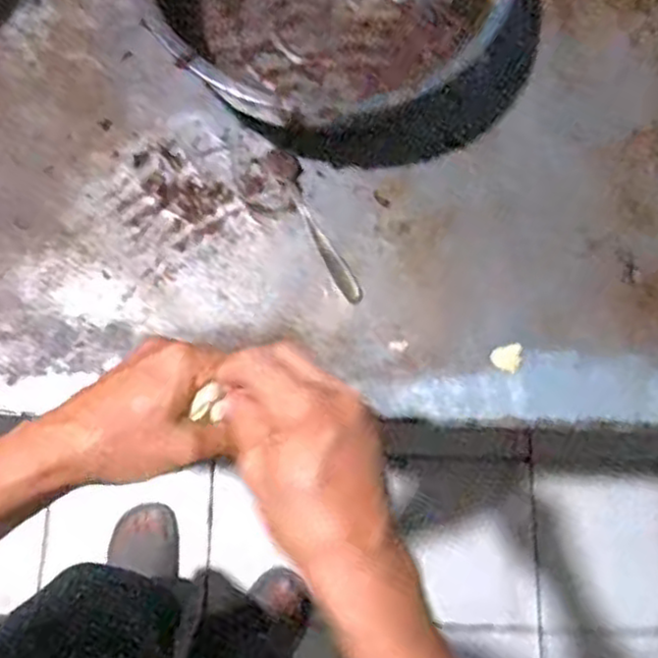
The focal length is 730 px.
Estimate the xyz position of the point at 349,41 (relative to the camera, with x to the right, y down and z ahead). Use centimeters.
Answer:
(2.1, -30.1, 75.4)

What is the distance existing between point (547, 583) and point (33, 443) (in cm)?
121.0

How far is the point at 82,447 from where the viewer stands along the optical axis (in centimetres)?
39.0

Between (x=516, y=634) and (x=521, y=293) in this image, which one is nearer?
(x=521, y=293)

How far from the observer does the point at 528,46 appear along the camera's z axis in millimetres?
735

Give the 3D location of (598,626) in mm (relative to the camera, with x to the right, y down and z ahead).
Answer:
(500, 551, 1386)

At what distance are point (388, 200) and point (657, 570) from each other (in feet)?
3.399

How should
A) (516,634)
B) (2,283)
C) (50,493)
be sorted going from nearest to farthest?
(50,493), (2,283), (516,634)

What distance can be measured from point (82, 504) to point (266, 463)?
3.286ft

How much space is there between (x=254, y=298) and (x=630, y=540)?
1.046 metres

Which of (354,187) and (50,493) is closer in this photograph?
(50,493)

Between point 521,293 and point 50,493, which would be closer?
point 50,493

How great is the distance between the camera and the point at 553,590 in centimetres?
137.7

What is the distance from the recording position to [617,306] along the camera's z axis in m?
0.700

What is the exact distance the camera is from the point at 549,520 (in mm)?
1393

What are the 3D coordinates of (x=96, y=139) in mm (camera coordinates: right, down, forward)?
(-230, -187, 708)

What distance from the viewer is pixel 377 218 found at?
2.304 ft

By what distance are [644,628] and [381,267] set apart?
103.7 cm

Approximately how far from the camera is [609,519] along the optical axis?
4.585 ft

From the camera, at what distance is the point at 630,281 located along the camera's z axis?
0.709 m

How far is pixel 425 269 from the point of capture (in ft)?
2.295

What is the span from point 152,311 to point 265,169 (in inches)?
6.96

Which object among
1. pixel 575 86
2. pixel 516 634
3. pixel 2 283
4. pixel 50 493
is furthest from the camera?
pixel 516 634
